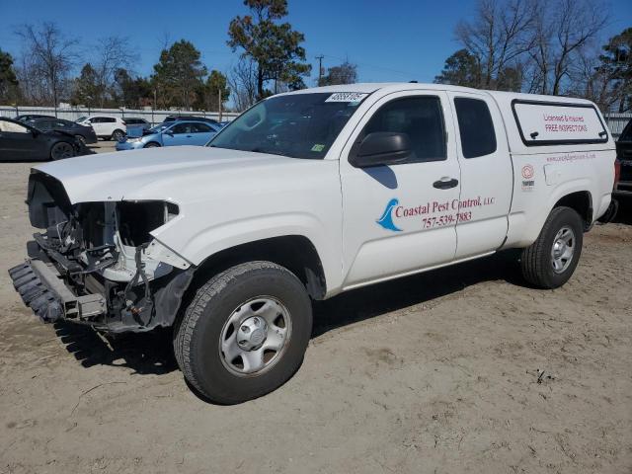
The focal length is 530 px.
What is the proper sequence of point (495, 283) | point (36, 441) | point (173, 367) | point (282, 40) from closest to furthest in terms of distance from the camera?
point (36, 441) → point (173, 367) → point (495, 283) → point (282, 40)

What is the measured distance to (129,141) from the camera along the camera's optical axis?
20.0 meters

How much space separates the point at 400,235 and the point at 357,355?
3.13 ft

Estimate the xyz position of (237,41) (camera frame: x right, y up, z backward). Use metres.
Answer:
(-5.83, 14.49, -39.66)

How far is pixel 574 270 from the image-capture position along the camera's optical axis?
5879 mm

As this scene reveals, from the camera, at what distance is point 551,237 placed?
5.22 metres

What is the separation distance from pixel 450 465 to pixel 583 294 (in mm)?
3466

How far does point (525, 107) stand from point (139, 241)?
3.73 meters

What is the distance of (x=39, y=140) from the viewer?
55.0 ft

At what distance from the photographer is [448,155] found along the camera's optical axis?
4168 millimetres

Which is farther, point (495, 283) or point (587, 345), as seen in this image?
point (495, 283)

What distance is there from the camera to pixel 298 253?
3561mm

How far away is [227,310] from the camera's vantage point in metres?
3.07

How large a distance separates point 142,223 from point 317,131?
141 cm

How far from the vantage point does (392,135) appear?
3480mm

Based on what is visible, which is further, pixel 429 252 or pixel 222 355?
pixel 429 252

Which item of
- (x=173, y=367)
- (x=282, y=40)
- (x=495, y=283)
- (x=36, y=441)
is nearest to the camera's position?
(x=36, y=441)

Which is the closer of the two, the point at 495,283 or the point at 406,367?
the point at 406,367

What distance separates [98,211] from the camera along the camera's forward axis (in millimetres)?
3451

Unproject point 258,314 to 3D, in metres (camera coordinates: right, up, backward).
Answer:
(-0.35, -0.47, -3.26)

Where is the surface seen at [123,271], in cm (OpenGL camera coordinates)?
(-112, -20, -310)

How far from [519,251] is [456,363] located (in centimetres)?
197

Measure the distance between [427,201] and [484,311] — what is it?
157 cm
